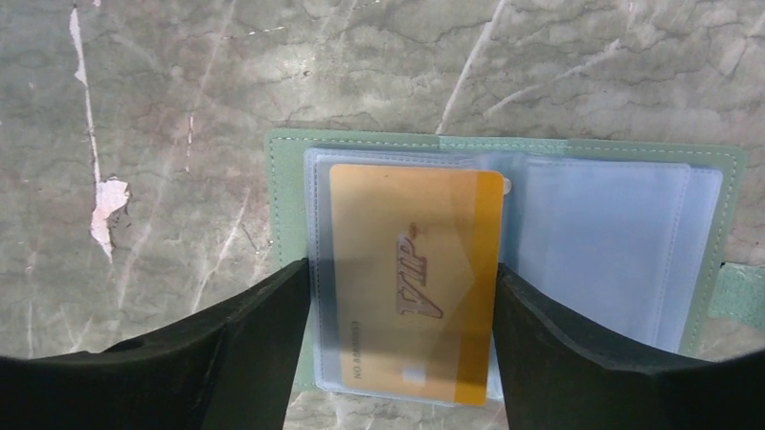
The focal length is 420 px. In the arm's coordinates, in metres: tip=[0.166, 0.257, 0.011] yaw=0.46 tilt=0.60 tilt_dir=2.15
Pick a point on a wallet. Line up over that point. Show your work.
Wallet: pixel (618, 211)
Spot straight below the gripper: (397, 271)
Error right in the image ~ 0.077 m
Error up in the image ~ 0.022 m
Image right, in the arm's axes = (cos(yaw), sin(yaw)) = (cos(0.46), sin(0.46)) = (0.896, 0.444)
Image up, in the arm's axes = (-sin(yaw), cos(yaw)) = (-0.444, 0.896)
Move = error right * image right + error up * image up = 0.077 * (0.896, 0.444) + 0.022 * (-0.444, 0.896) = (0.059, 0.054) m
Target = tip + move = (0.166, 0.257) + (0.059, 0.054) = (0.225, 0.311) m
Length of the move = sqrt(0.059**2 + 0.054**2) = 0.080 m
Already lined up (within 0.02 m)? 0.080 >= 0.02, so no
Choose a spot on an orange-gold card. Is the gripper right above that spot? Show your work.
Orange-gold card: pixel (416, 215)
Spot straight below the gripper: (397, 271)
Error right in the image ~ 0.008 m
Error up in the image ~ 0.023 m
Image right, in the arm's axes = (cos(yaw), sin(yaw)) = (cos(0.46), sin(0.46)) = (0.896, 0.444)
Image up, in the arm's axes = (-sin(yaw), cos(yaw)) = (-0.444, 0.896)
Move = error right * image right + error up * image up = 0.008 * (0.896, 0.444) + 0.023 * (-0.444, 0.896) = (-0.003, 0.024) m
Target = tip + move = (0.166, 0.257) + (-0.003, 0.024) = (0.163, 0.281) m
Length of the move = sqrt((-0.003)**2 + 0.024**2) = 0.024 m
Lined up (within 0.02 m)? 0.024 >= 0.02, so no
